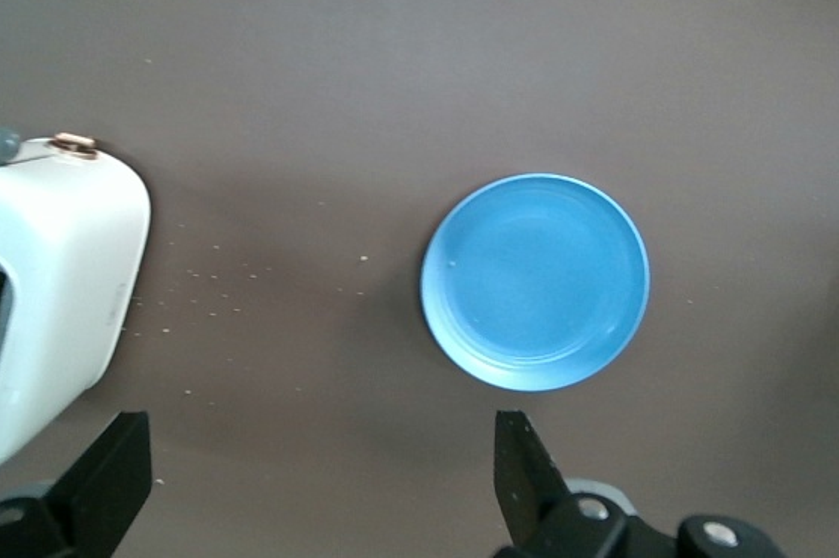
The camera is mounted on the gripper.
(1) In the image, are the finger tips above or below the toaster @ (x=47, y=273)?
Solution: Below
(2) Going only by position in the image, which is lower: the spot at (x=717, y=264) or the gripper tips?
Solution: The gripper tips
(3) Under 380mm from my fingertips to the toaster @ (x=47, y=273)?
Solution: Yes
